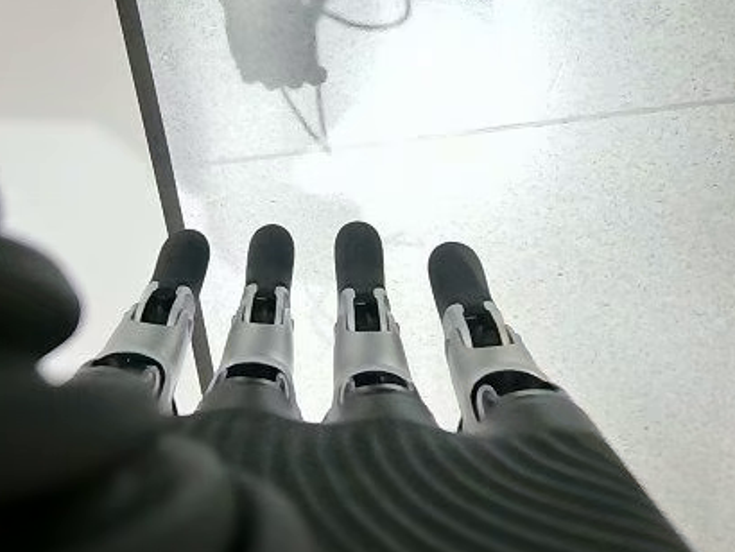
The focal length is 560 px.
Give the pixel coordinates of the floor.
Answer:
(676, 178)

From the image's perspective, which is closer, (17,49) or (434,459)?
(434,459)

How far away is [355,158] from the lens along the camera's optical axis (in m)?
0.554

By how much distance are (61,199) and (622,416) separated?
0.577 metres

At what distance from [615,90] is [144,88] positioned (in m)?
0.431

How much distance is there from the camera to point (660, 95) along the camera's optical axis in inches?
21.50

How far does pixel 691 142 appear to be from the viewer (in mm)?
563

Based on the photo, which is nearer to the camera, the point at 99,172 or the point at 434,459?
the point at 434,459

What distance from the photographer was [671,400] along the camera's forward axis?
648 mm

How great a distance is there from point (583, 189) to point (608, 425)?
25.0 centimetres

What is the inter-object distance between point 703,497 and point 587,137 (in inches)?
15.57

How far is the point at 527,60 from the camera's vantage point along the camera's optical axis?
1.733 feet

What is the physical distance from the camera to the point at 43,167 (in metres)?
0.320

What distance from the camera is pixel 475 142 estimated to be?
1.812 feet

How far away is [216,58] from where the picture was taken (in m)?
0.516

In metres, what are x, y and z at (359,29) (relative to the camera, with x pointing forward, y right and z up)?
(0.513, -0.007, 0.230)

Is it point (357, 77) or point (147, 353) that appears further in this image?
point (357, 77)

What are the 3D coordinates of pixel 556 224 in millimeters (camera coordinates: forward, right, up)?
(584, 178, 52)
